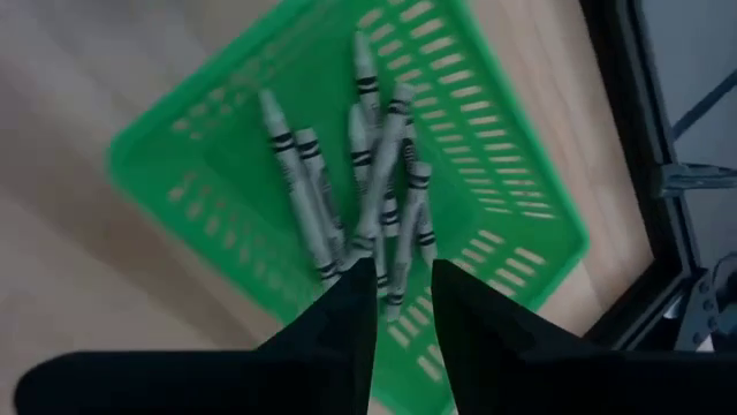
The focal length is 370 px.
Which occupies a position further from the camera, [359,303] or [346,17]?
[346,17]

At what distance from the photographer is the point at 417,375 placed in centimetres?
16.7

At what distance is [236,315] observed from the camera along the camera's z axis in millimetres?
170

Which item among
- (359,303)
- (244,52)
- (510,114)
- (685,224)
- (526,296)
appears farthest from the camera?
(685,224)

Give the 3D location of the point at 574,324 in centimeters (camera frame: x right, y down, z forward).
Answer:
(14.6, 8.2, 26.9)

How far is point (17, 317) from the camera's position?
0.137 m

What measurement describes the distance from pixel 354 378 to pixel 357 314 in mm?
12

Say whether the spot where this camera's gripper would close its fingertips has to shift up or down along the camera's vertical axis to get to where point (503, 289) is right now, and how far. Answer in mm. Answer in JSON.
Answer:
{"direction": "down", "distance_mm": 19}

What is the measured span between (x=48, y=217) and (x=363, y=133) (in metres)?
0.123

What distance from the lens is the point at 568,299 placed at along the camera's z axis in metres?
0.261

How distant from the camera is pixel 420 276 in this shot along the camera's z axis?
0.199 m

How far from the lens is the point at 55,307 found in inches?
5.57

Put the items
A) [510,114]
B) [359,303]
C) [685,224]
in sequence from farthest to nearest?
1. [685,224]
2. [510,114]
3. [359,303]

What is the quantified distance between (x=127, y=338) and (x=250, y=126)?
0.331ft

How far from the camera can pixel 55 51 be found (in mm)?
128

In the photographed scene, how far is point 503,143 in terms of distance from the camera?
15.5cm

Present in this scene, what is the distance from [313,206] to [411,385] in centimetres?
8.8

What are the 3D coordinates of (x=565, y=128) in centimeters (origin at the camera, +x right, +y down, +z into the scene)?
(12.0, -5.0, 23.0)

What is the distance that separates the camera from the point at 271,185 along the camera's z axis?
16.1 cm

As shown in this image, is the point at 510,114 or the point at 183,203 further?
the point at 510,114

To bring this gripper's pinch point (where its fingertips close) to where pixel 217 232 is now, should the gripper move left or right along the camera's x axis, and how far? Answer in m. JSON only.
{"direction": "left", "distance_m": 0.059}

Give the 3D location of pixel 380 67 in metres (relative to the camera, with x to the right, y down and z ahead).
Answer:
(0.004, -0.063, 0.167)

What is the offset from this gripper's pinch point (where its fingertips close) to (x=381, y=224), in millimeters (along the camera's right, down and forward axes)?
(-6, -12, 66)

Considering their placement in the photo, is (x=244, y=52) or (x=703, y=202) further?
(x=703, y=202)

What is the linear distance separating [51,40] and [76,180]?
4.8cm

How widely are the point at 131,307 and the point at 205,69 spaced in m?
0.109

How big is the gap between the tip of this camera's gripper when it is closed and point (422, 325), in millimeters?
86
